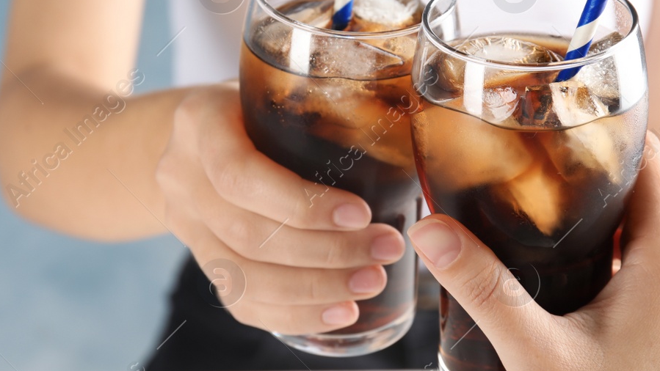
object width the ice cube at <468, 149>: 0.026 m.
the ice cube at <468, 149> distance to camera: 0.451 m.
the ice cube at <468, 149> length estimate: 0.040 m.
